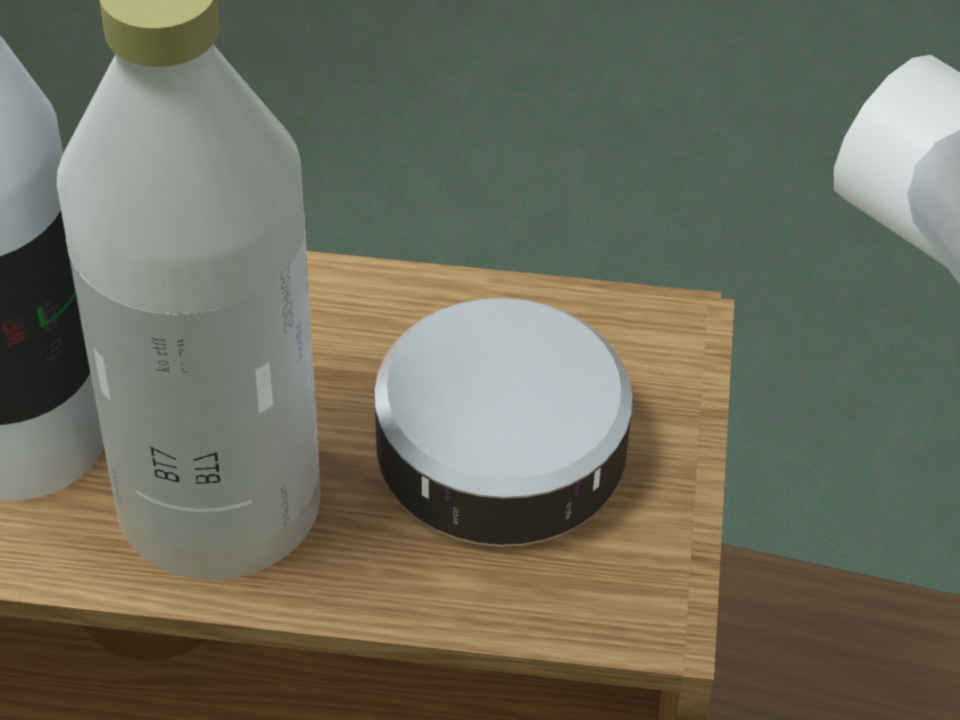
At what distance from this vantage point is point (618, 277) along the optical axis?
234.1 cm

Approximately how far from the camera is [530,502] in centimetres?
67.9

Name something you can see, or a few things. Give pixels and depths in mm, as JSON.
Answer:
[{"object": "can", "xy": [502, 421], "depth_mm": 690}]

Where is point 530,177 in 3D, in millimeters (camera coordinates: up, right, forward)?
(209, 58, 2440)

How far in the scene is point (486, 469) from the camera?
67.8 centimetres

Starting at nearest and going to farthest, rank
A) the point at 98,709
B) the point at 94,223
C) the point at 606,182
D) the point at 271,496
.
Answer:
the point at 94,223 → the point at 271,496 → the point at 98,709 → the point at 606,182

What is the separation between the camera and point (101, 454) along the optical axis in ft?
2.37

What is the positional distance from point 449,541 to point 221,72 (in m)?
0.20

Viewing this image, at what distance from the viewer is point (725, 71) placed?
256.5 centimetres

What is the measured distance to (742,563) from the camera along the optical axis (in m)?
1.07

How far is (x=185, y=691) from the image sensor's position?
831 mm

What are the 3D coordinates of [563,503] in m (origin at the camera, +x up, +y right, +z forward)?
(-0.046, 0.027, 0.686)

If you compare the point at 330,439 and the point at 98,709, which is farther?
the point at 98,709

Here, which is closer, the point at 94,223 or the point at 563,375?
the point at 94,223

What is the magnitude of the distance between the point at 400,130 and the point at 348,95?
8.6cm

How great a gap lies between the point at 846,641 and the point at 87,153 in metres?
0.57

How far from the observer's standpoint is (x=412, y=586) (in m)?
0.69

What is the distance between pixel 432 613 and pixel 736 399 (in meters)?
1.57
